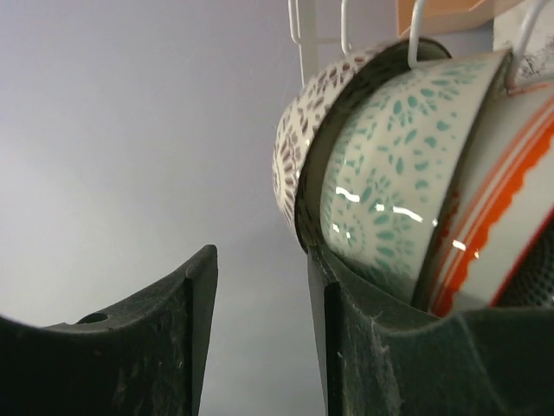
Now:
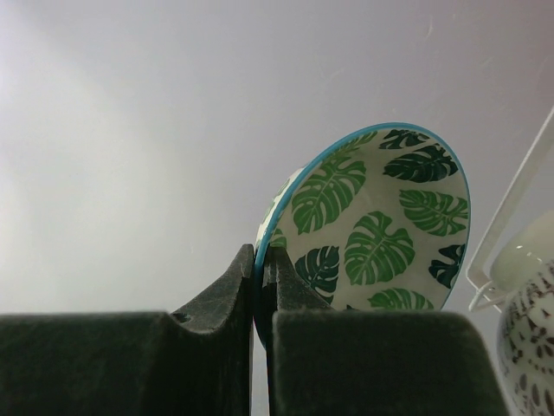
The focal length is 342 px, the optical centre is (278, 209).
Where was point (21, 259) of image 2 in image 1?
out of view
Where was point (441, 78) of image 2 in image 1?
[279, 33]
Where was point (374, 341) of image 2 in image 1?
on the gripper
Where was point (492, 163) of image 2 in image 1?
hidden
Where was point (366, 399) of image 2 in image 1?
on the gripper
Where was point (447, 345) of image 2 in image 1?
on the gripper
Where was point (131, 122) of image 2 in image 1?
[19, 151]
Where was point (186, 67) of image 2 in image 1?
[54, 84]
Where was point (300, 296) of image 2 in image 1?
on the gripper
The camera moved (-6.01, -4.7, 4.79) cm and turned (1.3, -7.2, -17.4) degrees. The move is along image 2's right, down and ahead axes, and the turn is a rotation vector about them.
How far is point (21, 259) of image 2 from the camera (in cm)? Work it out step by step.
Same point in image 1: out of view, so can't triangulate
Depth ≈ 57.5 cm
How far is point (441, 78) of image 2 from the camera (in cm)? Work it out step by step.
Same point in image 1: (279, 33)
Lens distortion: small
Without the rotation = (279, 33) rotated by (-1.3, 7.2, 17.4) degrees = (373, 54)
Shift in x = 373 - 441 = -68 px
Pixels from centre = 373 - 278 = 95 px
Depth = (focal length · move right - pixels from centre · move ahead) / shift = (342 · (-6.01) - 95 · 4.79) / (-68) = (-2055.42 - 455.05) / (-68) = -2510.47 / (-68) = 36.9 cm
